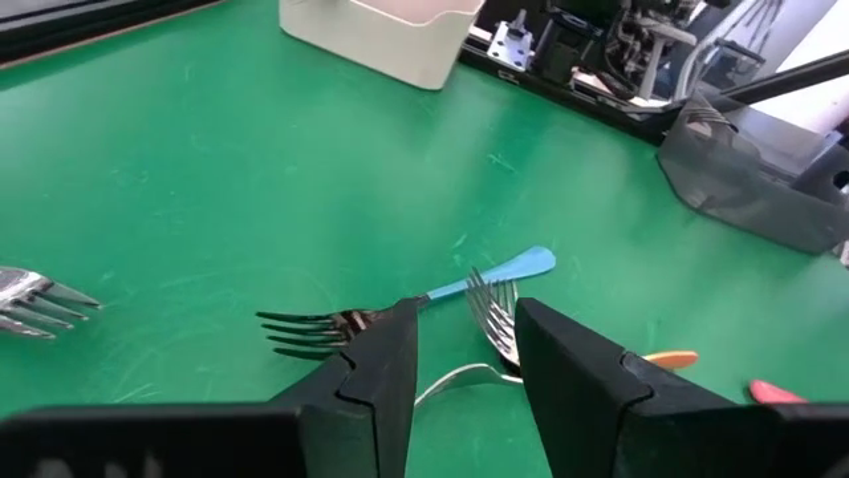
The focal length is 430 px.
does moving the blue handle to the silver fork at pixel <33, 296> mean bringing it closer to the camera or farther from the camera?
closer
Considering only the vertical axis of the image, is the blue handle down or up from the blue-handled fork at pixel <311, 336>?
up
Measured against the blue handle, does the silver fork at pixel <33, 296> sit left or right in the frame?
left
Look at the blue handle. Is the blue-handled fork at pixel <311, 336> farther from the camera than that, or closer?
closer
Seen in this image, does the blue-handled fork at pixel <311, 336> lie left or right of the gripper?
left
